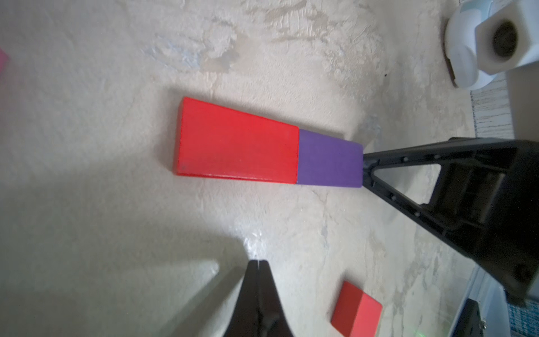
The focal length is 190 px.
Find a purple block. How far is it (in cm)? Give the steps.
Location: (330, 163)
Edges: (329, 185), (332, 137)
Span in pixels = √((332 − 329)² + (185 − 137)²) = 48 px
True span ≈ 2.8 cm
Depth = focal length × true span / span in pixels = 190 × 2.8 / 48 = 11.1 cm
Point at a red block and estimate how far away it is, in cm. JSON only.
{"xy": [358, 310], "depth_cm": 12.9}
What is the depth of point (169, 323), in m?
0.078
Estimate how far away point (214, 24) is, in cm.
9.3
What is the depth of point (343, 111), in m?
0.146
